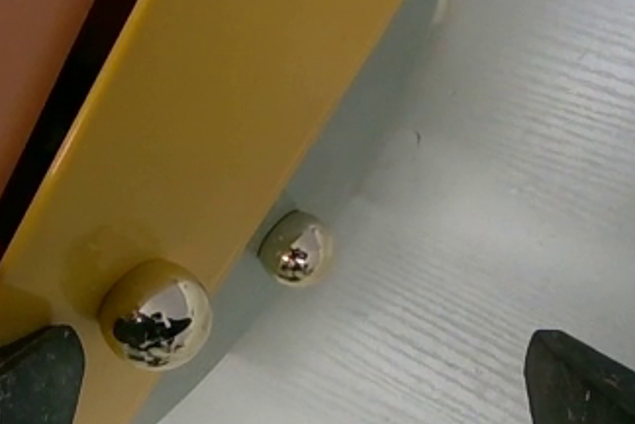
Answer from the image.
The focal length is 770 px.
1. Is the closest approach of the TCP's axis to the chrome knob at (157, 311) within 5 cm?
Yes.
